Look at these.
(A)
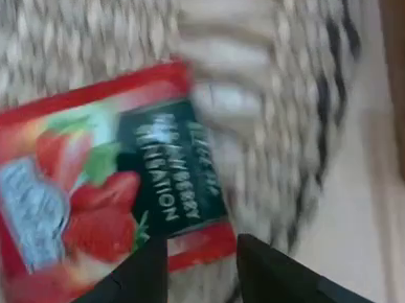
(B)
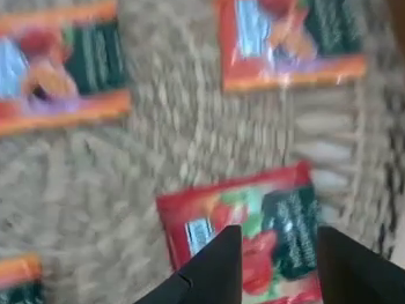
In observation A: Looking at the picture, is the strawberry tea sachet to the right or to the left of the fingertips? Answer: Left.
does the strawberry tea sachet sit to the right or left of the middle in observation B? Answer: Right.
